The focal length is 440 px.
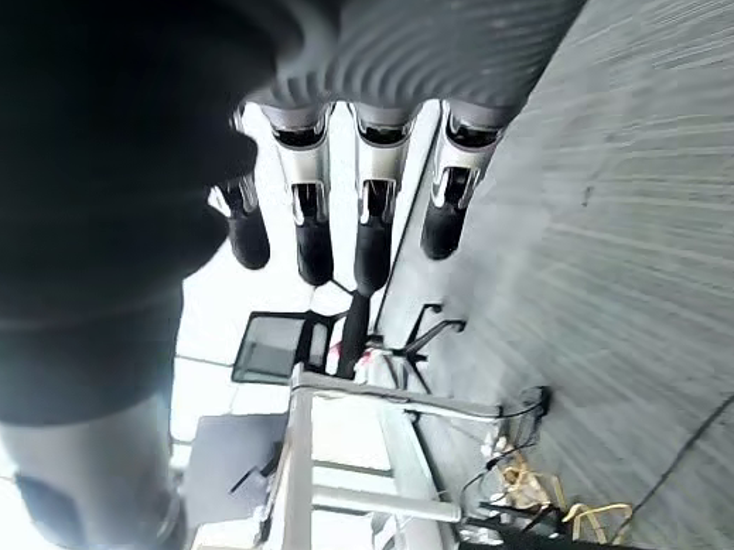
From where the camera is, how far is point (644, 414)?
3.098 ft

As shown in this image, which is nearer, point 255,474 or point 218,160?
point 218,160

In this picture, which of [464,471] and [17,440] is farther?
[464,471]

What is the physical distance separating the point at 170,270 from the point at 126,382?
0.026 m

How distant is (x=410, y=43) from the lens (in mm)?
74

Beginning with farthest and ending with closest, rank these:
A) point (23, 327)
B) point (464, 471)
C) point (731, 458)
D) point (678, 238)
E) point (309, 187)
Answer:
point (464, 471)
point (678, 238)
point (731, 458)
point (309, 187)
point (23, 327)

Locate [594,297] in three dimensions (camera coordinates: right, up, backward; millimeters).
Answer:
(585, -60, -1195)

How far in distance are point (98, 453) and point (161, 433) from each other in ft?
0.061

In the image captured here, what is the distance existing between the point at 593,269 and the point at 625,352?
273mm

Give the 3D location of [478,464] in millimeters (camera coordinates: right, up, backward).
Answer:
(372, -638, -1502)

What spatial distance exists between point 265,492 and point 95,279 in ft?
3.753

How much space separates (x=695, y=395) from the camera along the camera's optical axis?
856 mm

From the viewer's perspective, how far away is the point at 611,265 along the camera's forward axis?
117.2cm

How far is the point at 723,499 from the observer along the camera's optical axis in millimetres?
755

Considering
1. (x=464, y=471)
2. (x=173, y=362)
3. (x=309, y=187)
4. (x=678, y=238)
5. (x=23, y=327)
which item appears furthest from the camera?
(x=464, y=471)

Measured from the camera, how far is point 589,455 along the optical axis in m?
1.048

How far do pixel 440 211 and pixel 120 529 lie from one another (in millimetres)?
155

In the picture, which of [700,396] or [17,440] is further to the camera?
[700,396]

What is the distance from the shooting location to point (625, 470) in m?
0.944

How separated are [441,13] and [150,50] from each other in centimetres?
4.1

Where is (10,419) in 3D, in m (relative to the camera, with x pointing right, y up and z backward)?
(-0.068, -0.027, -0.080)

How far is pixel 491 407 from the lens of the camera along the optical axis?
1.464 meters

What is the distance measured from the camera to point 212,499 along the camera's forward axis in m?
1.040
